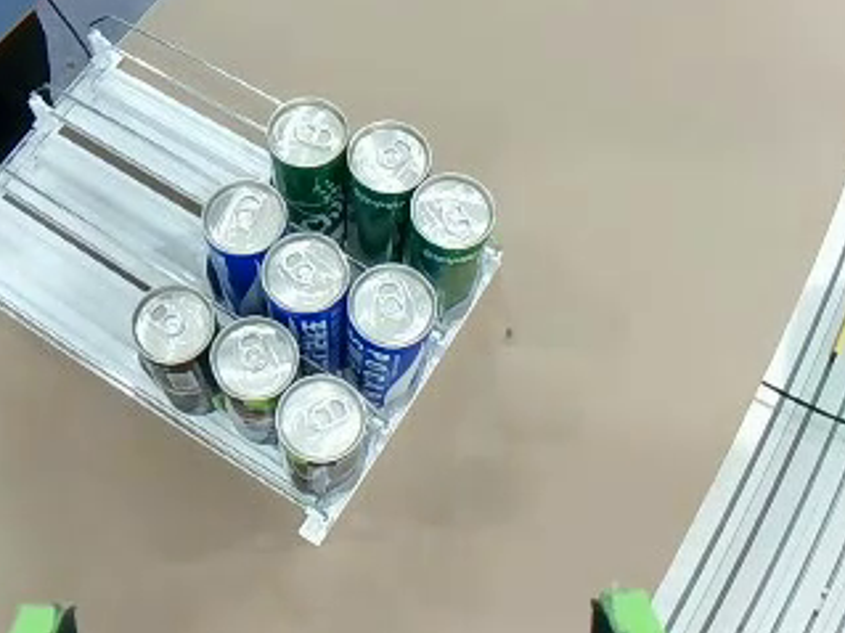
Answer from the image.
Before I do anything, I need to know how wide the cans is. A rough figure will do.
The cans is approximately 47 mm in width.
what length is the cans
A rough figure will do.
At full length, the cans measures close to 72 mm.
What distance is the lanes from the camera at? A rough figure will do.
The z-distance from the camera to the lanes is 727 mm.
